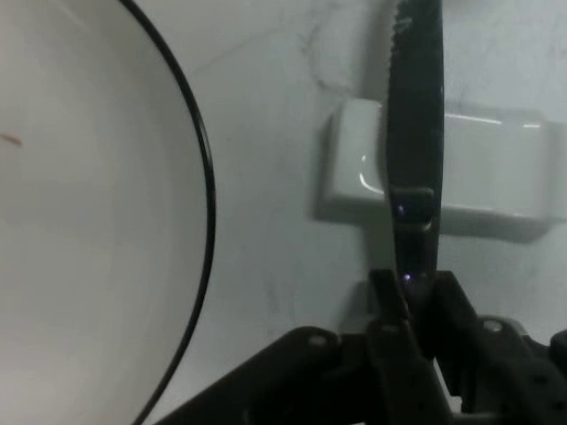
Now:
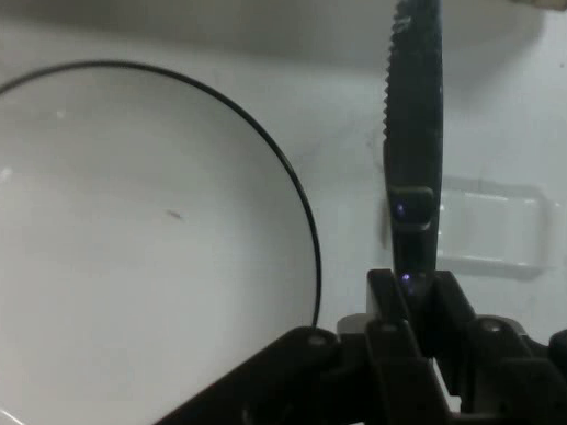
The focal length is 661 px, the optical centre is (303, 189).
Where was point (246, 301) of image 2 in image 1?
[121, 268]
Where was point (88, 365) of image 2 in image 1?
out of view
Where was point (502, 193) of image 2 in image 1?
[493, 115]
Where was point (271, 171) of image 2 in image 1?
[160, 77]
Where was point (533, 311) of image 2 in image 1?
[536, 287]
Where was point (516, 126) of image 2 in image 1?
[512, 27]
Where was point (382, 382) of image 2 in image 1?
on the gripper
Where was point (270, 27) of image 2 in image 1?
out of view
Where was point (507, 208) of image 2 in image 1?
[499, 135]
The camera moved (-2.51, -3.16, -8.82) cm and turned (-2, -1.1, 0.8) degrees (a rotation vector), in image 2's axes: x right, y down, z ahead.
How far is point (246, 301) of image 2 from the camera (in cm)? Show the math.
Same point in image 1: (121, 268)
Lens distortion: small
Without the rotation = (121, 268) rotated by (2, 1.1, -0.8) degrees = (136, 247)
Parallax in x = 136 - 246 = -110 px
Pixels from centre = 136 - 303 = -167 px
Depth = (focal length * move right - pixels from centre * move ahead) / parallax = (661 * (-2.51) - (-167) * (-8.82)) / (-110) = (-1659.11 - 1472.94) / (-110) = -3132.05 / (-110) = 28.5 cm
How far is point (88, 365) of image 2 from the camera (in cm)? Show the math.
Same point in image 1: out of view, so can't triangulate
Depth ≈ 28.5 cm
